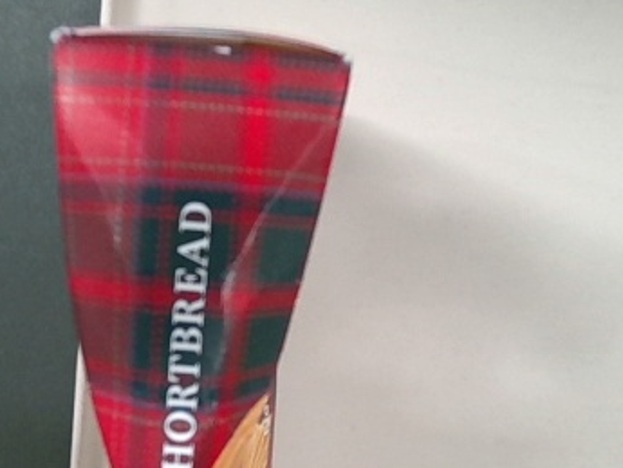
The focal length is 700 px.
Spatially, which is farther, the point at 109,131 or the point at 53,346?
the point at 53,346

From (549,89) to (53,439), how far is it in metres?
0.217

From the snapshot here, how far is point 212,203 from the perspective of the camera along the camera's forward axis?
9.5 cm

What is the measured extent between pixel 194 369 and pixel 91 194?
0.028 metres

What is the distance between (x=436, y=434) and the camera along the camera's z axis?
26.4 cm

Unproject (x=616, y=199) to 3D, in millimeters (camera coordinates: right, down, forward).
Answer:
(106, -11, 257)

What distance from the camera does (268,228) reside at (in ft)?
0.321

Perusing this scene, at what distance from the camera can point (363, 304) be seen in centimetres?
25.3

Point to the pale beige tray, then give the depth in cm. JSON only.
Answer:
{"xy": [558, 300], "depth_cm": 26.1}

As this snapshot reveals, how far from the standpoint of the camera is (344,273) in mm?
250

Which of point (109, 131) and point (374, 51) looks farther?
point (374, 51)

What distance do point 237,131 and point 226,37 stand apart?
0.012 metres

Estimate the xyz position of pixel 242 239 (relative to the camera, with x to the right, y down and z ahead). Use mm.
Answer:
(-10, 1, 97)

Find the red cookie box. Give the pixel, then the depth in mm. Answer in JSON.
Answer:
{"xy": [197, 266], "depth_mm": 95}

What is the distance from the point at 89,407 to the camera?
248mm

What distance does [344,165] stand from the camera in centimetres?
24.4

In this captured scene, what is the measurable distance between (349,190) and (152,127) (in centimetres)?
15.7

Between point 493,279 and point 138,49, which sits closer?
point 138,49

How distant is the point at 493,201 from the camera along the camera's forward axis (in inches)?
9.92
